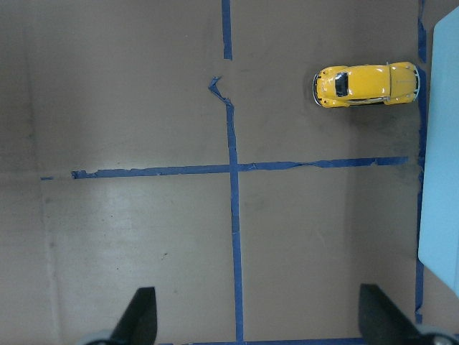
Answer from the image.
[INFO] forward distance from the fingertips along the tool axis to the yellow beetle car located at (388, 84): 22.0 cm
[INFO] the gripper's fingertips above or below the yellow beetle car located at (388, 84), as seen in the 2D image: below
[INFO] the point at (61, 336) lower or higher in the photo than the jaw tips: lower
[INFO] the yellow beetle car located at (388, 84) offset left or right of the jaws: 16.2 cm right
